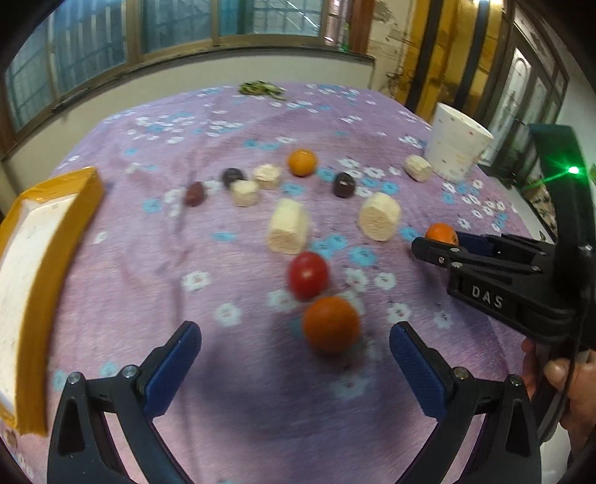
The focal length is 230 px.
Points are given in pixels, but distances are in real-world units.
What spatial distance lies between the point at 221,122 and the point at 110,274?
1.001 feet

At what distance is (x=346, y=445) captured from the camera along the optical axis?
0.326 ft

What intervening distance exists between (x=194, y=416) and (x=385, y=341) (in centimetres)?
13.5

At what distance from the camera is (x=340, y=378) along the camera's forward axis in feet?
0.414

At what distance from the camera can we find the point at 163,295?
0.491 feet

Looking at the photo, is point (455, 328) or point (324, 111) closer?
point (455, 328)

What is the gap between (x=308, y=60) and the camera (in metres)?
0.903

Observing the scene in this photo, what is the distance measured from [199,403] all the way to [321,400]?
7.5 cm

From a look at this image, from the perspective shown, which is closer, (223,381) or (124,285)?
(223,381)

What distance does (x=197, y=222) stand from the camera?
0.192 metres

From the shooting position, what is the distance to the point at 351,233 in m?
0.198

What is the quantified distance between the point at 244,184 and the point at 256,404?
0.178m

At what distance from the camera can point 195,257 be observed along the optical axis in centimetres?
17.1

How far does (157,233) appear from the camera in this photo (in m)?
0.182

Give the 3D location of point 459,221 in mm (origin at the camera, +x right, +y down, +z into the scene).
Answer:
(203, -43, 225)

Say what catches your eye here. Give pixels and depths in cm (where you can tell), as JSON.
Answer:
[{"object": "red date", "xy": [195, 194], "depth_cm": 19.9}, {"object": "red tomato", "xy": [308, 275], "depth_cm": 14.4}, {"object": "yellow-rimmed tray", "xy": [60, 238]}]

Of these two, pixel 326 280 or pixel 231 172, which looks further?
pixel 231 172

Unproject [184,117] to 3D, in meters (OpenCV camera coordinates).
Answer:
(-0.218, -0.278, 0.357)
